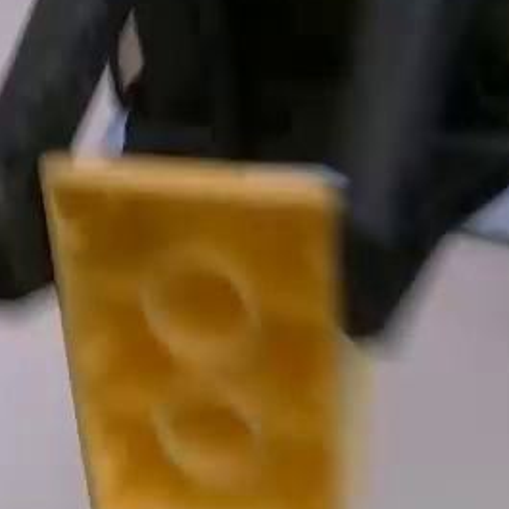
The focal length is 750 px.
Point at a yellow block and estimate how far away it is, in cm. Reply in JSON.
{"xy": [131, 371], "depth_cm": 7.7}
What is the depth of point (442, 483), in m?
0.385
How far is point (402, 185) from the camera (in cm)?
6.9
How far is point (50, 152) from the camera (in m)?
0.080
